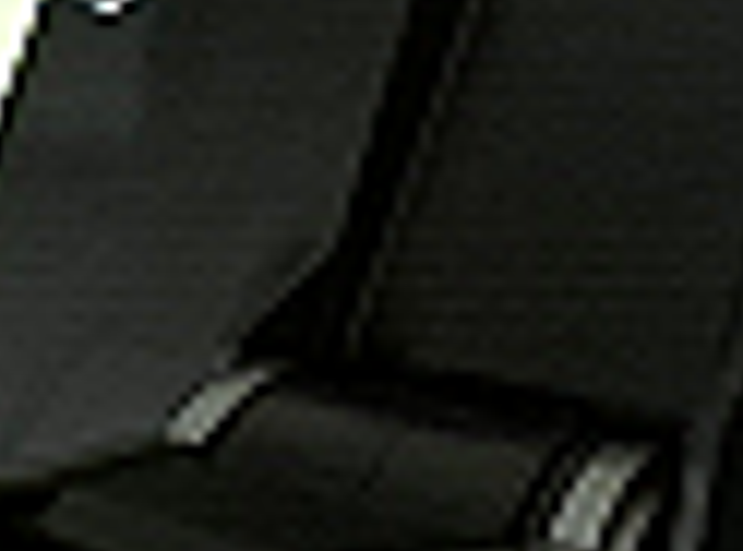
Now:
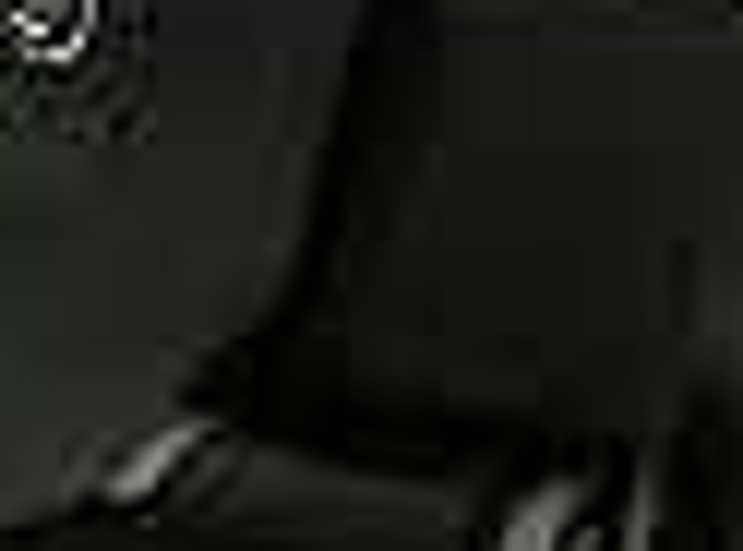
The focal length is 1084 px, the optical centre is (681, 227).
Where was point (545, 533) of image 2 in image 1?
[604, 494]
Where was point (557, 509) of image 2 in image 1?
[616, 471]
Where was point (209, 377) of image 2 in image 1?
[262, 329]
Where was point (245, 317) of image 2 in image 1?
[296, 274]
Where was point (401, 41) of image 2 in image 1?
[460, 3]
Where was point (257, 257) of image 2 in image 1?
[310, 215]
